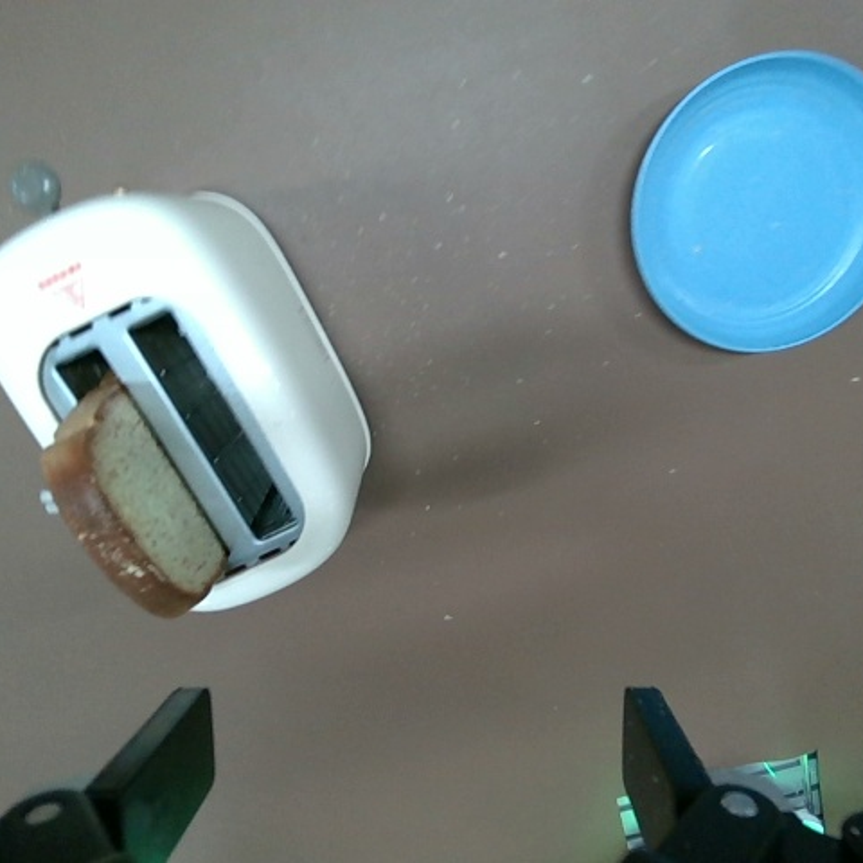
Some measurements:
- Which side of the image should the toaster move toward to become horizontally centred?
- Right
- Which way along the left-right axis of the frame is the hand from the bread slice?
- Right
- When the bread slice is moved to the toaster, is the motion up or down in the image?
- Up
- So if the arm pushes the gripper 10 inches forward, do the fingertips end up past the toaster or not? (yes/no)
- Yes
